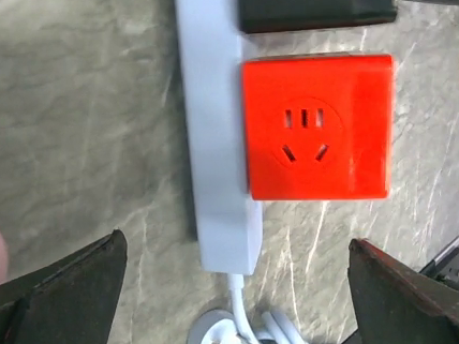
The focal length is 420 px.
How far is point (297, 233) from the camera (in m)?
0.307
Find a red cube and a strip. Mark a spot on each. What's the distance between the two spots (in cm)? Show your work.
Red cube: pixel (317, 126), depth ≈ 16.9 cm
Strip: pixel (217, 151), depth ≈ 18.5 cm
Gap in the image plane ≈ 4.3 cm
Depth gap = 18.5 - 16.9 = 1.6 cm
Distance = √(gap in the image plane² + depth gap²) = √(4.3² + 1.6²) = 4.6 cm
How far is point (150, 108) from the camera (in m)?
0.198
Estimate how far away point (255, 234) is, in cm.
21.4
